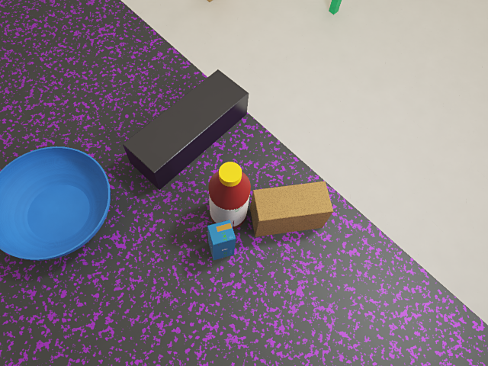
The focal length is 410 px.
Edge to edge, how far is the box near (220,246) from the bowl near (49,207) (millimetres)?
151
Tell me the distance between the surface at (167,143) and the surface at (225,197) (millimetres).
153
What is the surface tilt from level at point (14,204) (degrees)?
37
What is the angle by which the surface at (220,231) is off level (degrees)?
0
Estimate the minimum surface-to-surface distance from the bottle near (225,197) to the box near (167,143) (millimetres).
80
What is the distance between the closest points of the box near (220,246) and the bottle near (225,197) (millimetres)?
12
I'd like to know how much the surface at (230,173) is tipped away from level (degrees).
0
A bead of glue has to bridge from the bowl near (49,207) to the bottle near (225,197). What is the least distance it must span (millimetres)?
147
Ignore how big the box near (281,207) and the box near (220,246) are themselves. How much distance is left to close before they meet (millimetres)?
40
